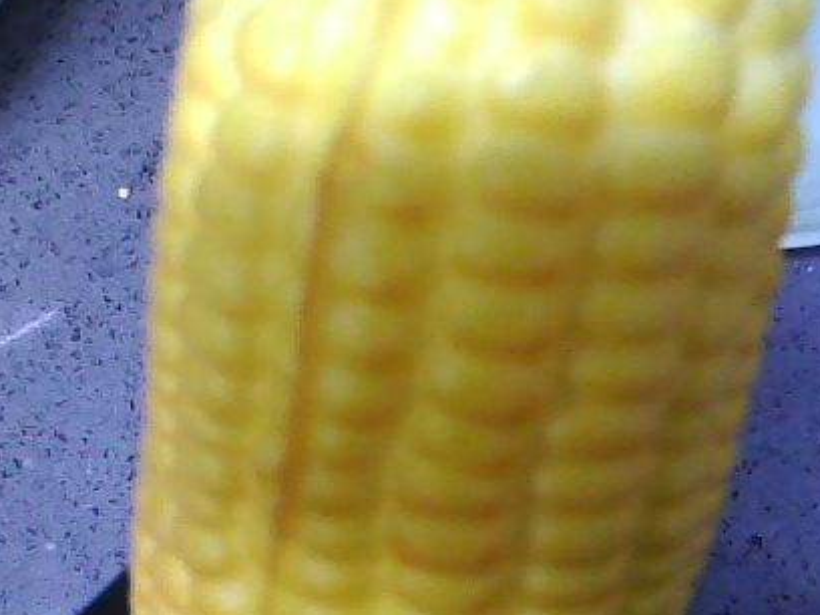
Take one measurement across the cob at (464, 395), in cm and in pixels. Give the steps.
True span ~ 4.5 cm
Endpoints: (149, 374), (742, 415)
Apparent span = sqrt((742 - 149)**2 + (415 - 374)**2) = 594 px
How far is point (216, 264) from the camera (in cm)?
6.8
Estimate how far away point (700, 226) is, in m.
0.066
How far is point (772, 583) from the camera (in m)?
0.232
